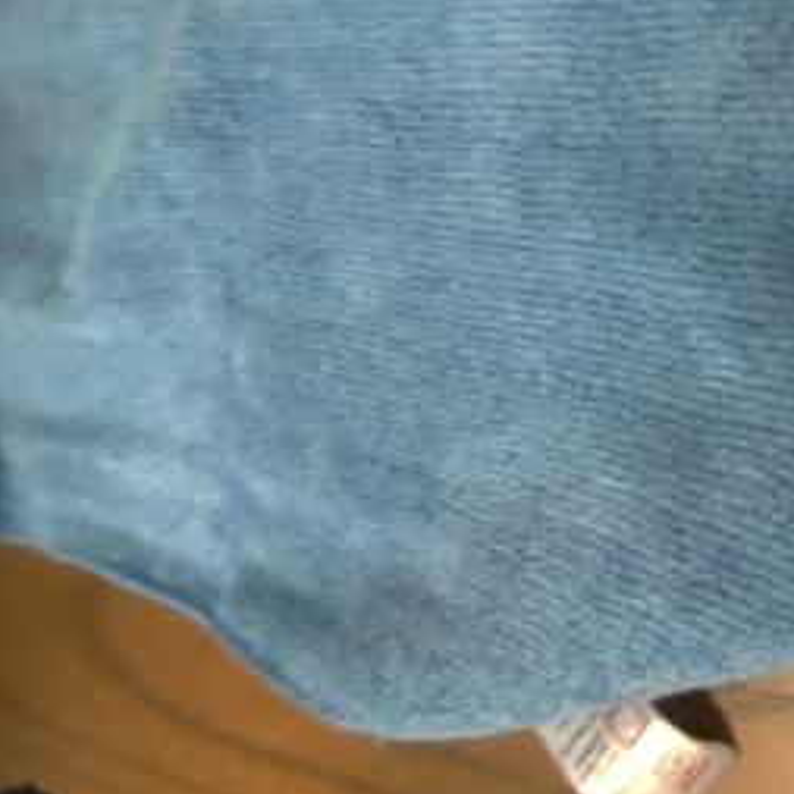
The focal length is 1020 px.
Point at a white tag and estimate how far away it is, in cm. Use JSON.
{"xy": [632, 761], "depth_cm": 15.9}
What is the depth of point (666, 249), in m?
0.148
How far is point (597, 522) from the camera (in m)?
0.160
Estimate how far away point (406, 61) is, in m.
0.171
